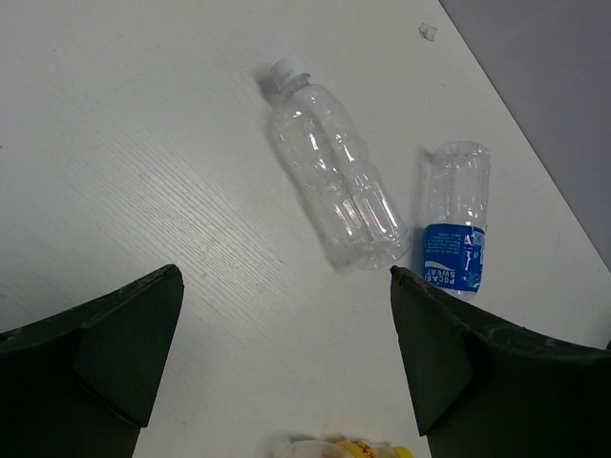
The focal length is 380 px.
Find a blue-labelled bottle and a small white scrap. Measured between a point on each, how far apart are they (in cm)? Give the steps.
Blue-labelled bottle: at (456, 199), depth ≈ 41.2 cm
Small white scrap: at (427, 31), depth ≈ 47.0 cm
Gap in the image plane ≈ 22.0 cm
Depth gap = 47.0 − 41.2 = 5.8 cm
Straight-line distance = √(gap in the image plane² + depth gap²) = √(22.0² + 5.8²) = 22.8 cm
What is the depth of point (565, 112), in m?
0.495
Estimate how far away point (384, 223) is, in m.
0.422
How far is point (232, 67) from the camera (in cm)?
34.8
